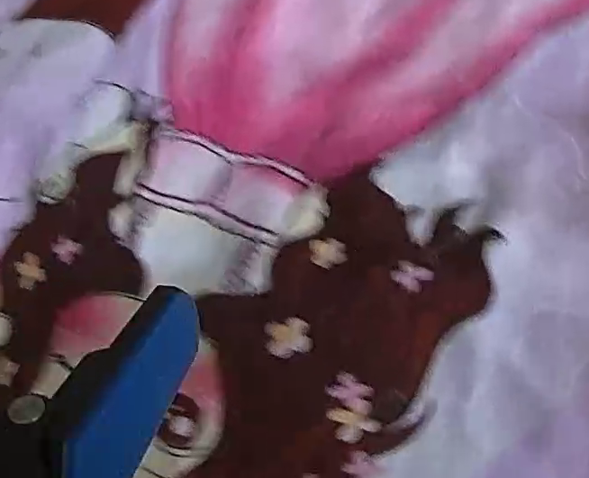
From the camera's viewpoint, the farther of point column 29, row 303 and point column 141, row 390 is point column 29, row 303.
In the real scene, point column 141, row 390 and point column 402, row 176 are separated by 119 mm, point to point.
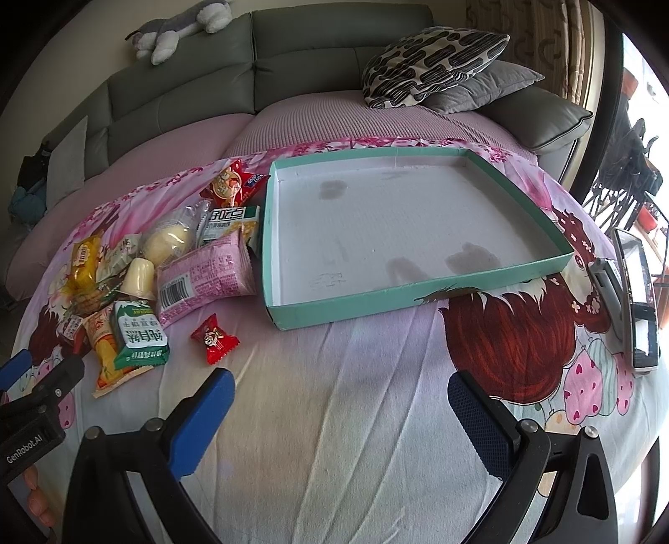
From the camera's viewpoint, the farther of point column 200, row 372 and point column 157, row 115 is point column 157, row 115.
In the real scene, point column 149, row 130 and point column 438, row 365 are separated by 1214 mm, point to point.
